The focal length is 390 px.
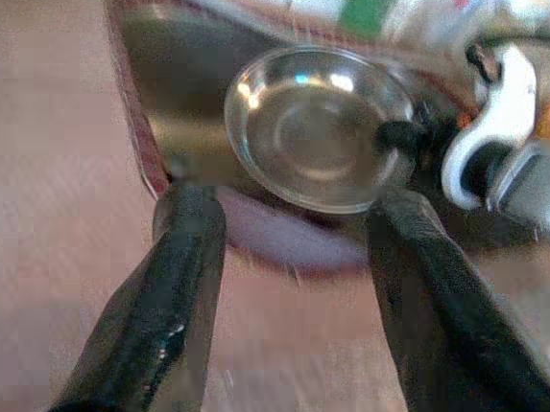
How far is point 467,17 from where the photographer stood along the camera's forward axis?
0.532m

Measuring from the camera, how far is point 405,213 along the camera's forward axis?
89 millimetres

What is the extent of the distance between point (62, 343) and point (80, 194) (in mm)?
66

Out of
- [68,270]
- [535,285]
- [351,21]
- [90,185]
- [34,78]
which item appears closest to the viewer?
[68,270]

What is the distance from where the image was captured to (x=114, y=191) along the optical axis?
168 millimetres

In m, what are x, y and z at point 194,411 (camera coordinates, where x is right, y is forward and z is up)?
(-0.014, 0.066, -0.035)

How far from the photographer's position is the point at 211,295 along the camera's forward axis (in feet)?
0.242

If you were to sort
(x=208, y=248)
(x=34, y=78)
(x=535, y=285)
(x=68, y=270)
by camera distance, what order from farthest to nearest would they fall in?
(x=535, y=285)
(x=34, y=78)
(x=68, y=270)
(x=208, y=248)

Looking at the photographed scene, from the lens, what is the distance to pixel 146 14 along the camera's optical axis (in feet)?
1.128

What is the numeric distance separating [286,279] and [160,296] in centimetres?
11.3

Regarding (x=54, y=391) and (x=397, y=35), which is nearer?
(x=54, y=391)

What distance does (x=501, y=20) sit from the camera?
51.8 centimetres

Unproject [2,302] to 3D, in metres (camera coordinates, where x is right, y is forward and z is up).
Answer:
(-0.086, 0.119, -0.030)

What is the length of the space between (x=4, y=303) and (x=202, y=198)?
81 mm

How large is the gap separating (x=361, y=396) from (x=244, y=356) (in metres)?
0.046

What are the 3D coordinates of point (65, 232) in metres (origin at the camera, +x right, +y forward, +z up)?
(-0.080, 0.145, -0.010)

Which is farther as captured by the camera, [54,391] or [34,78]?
[34,78]

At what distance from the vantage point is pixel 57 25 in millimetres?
251

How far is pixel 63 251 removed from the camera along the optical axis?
13.9 cm

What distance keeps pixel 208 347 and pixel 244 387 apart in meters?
0.067

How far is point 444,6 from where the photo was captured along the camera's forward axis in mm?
536

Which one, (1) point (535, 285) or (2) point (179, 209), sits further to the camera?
(1) point (535, 285)

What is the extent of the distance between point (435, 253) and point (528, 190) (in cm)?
20.1
